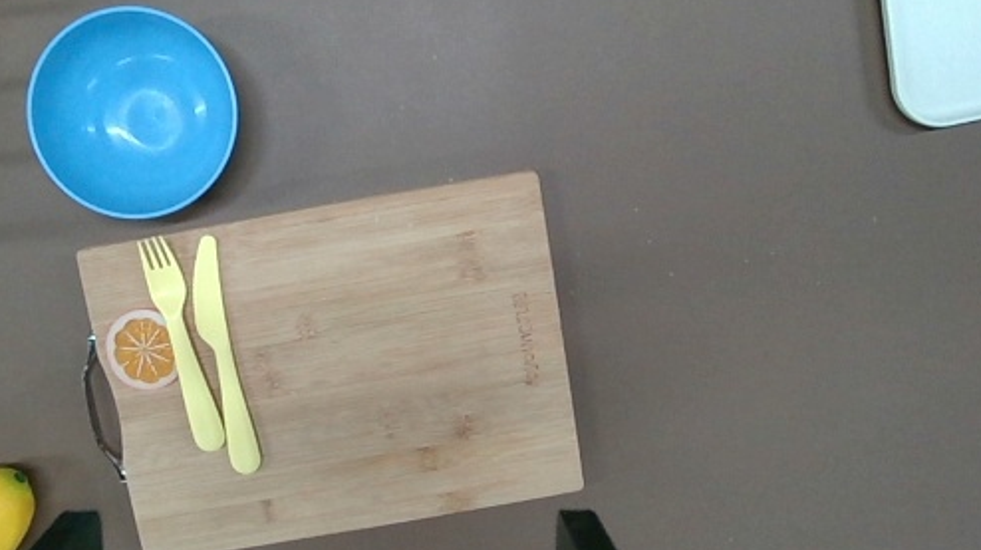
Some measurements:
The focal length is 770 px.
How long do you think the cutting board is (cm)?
35.1 centimeters end to end.
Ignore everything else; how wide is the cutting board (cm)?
It measures about 23.6 centimeters.
